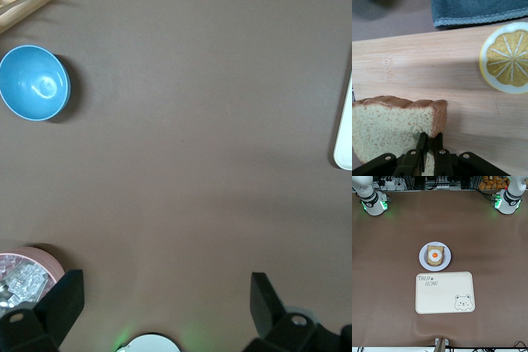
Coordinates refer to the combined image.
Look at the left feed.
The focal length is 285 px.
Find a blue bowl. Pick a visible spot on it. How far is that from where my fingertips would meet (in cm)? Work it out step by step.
Where the fingertips would meet: pixel (167, 286), depth: about 16.4 cm
Blue bowl: pixel (33, 82), depth: about 56.6 cm
Forward = object depth - fingertip depth = 56.6 - 16.4 = 40.2 cm
Right of the fingertips: about -29.6 cm
Down from the fingertips: about -25.7 cm
Total distance = sqrt(forward^2 + right^2 + down^2) = sqrt(40.2^2 + (-29.6)^2 + (-25.7)^2) = 56.1 cm
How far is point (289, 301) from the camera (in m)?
0.670
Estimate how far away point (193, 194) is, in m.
0.620
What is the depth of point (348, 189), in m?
0.606
